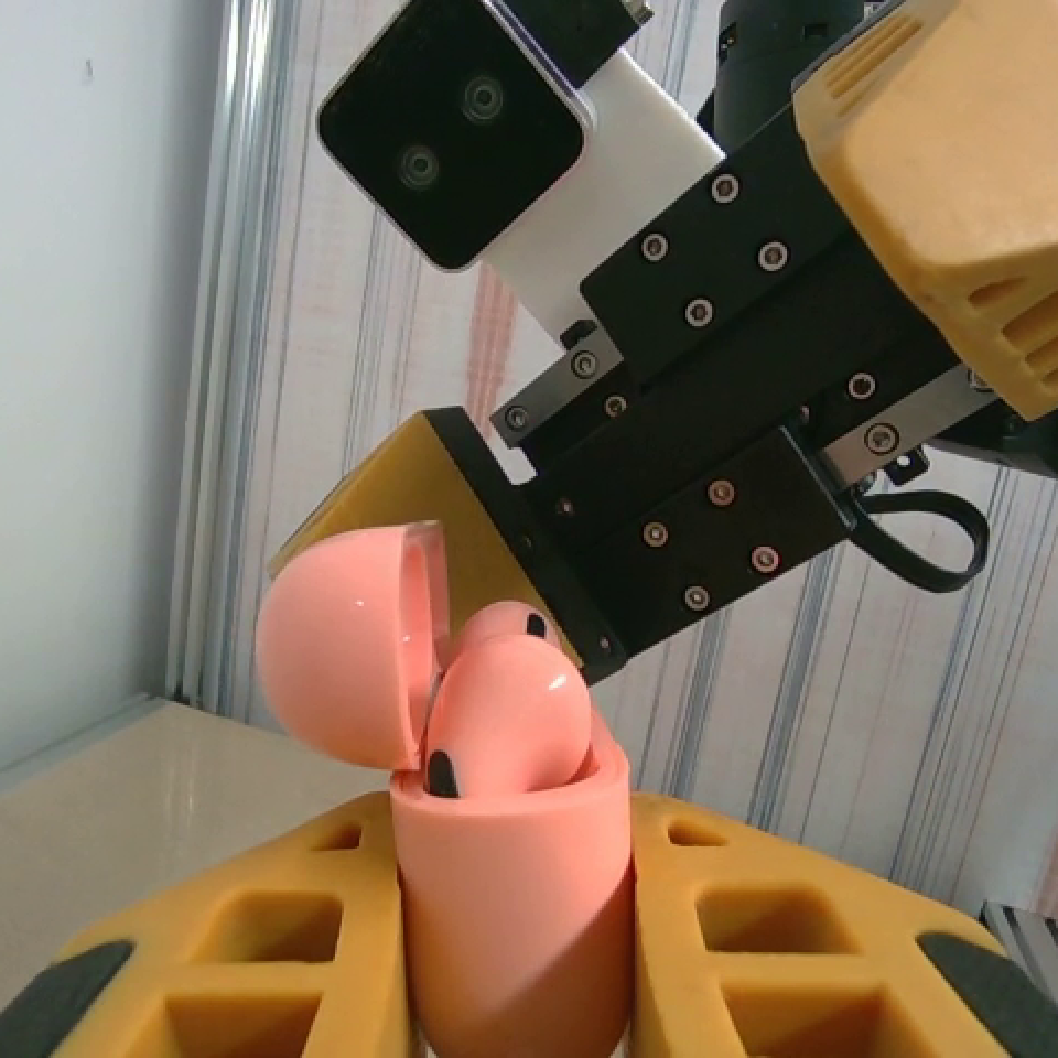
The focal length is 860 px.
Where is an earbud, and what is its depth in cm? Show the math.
Position in the image: (510, 717)
Edges: (435, 703), (589, 703)
Apparent span = 589 - 435 = 154 px
Real span: about 1.4 cm
Depth = focal length * real span / apparent span = 860 * 1.4 / 154 = 7.8 cm
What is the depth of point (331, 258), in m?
0.754
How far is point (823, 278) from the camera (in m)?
0.150
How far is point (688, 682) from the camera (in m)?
0.714
